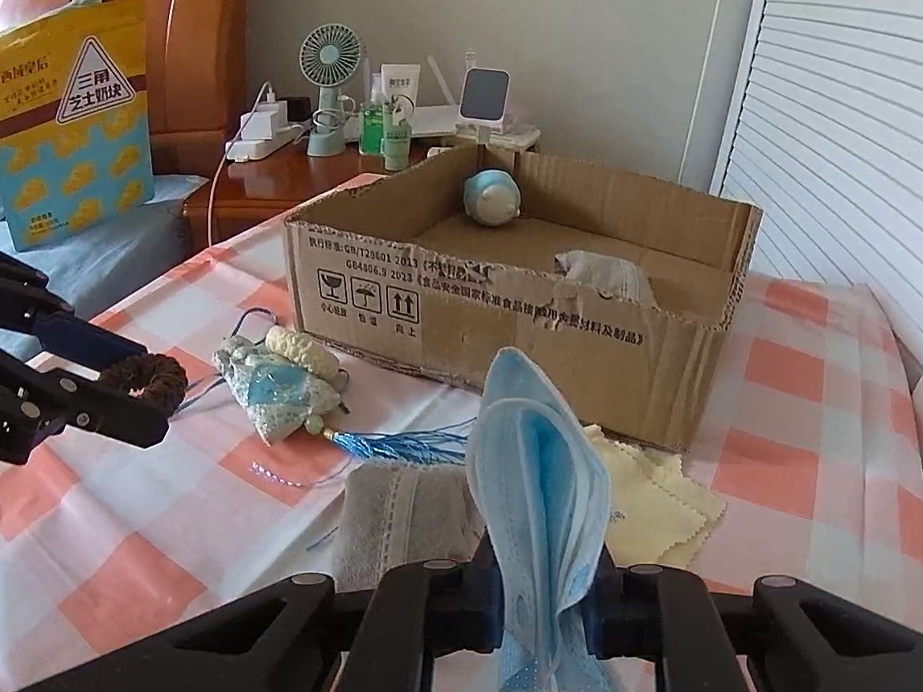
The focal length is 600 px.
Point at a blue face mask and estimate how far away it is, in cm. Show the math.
Pixel: (539, 483)
Edges: (489, 534), (608, 516)
Size in the image = √((608 − 489)² + (534 − 516)²) = 120 px
Physical size ≈ 2.1 cm
Depth = focal length × physical size ÷ size in the image = 600 × 2.1 ÷ 120 = 10.5 cm
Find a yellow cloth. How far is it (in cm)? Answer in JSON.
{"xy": [665, 516], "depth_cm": 27.1}
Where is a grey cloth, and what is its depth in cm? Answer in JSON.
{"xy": [628, 276], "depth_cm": 38.8}
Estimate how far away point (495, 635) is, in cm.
9.0
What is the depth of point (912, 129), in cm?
45.2
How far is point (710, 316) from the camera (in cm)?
41.2
